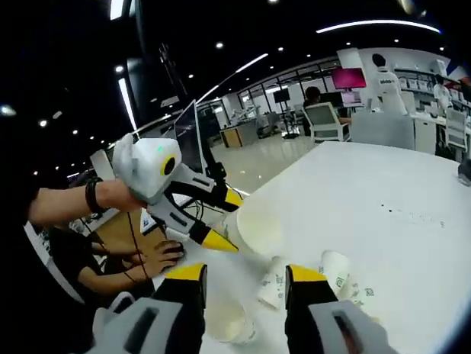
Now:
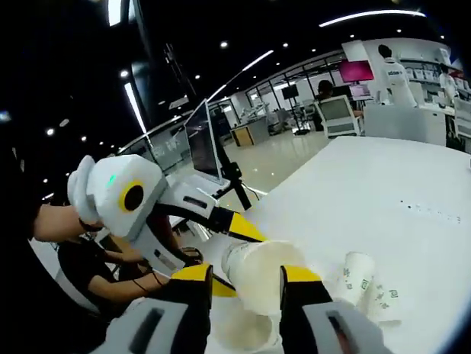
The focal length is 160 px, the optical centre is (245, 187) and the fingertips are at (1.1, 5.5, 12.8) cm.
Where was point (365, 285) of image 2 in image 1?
[340, 283]
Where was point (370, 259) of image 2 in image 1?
[346, 258]
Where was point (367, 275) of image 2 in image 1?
[343, 273]
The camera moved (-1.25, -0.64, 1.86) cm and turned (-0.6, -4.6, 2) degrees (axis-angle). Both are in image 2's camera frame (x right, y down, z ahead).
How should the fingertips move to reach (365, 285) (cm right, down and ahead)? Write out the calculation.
Same point in image 1: (340, 283)
Lens distortion: too large to triangulate
Estimated depth: about 16.2 cm
Right of the camera: about 19.0 cm
Down from the camera: about 15.4 cm
From the fingertips = (right, down, depth) - fingertips = (19.0, 15.4, 16.2) - (1.1, 5.5, 12.8) = (17.9, 9.9, 3.4) cm
Is that point where the fingertips would close? no
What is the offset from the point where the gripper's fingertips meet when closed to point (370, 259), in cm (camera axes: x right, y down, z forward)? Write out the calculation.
Same point in image 1: (346, 258)
Lens distortion: too large to triangulate
Estimated depth: about 18.4 cm
Right of the camera: about 20.8 cm
Down from the camera: about 11.8 cm
From the fingertips = (right, down, depth) - fingertips = (20.8, 11.8, 18.4) - (1.1, 5.5, 12.8) = (19.7, 6.3, 5.6) cm
Is that point where the fingertips would close? no
